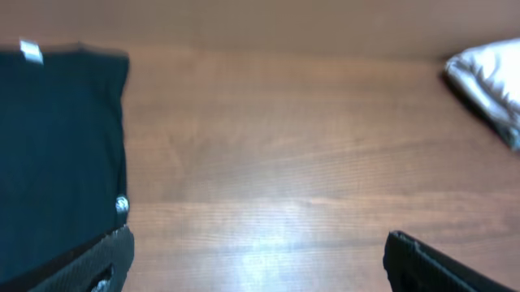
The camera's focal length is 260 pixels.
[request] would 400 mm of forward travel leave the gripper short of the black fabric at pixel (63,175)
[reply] No.
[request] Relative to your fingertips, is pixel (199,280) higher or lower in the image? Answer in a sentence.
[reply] Pixel (199,280) is lower in the image.
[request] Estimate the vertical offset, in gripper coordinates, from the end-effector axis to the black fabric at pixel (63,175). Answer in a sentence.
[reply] You'd move 134 mm down.
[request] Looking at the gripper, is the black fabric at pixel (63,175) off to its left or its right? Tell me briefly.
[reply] Should be left.
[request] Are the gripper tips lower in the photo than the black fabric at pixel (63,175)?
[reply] Yes.
